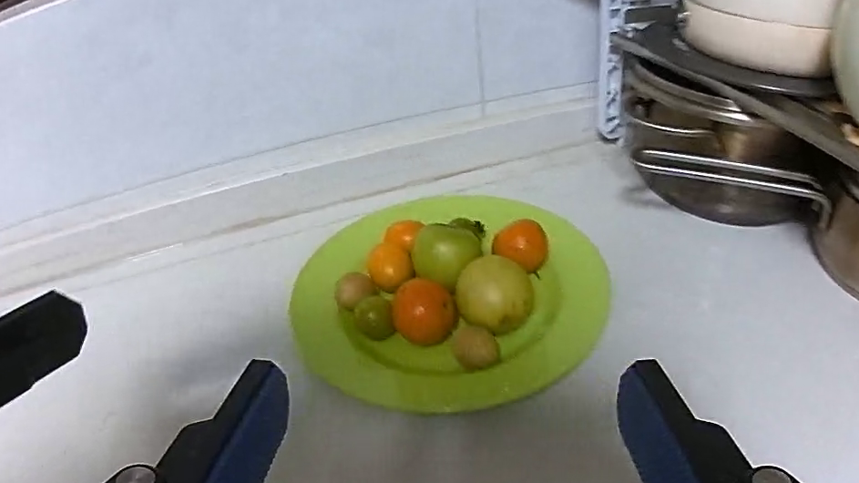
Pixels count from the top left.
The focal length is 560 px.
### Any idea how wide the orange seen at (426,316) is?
4.2 centimetres

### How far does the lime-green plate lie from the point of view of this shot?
33.1 centimetres

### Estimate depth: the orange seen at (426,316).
34.4 centimetres

